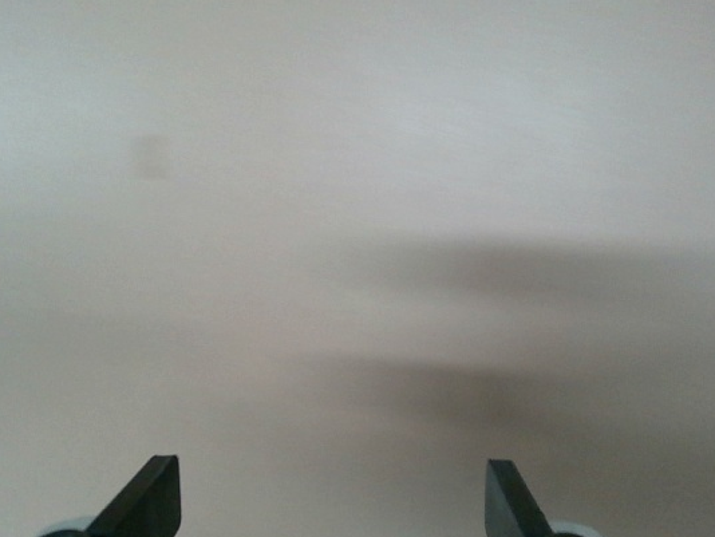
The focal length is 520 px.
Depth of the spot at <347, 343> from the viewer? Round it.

14 in

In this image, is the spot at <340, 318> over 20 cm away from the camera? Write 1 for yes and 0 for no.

1

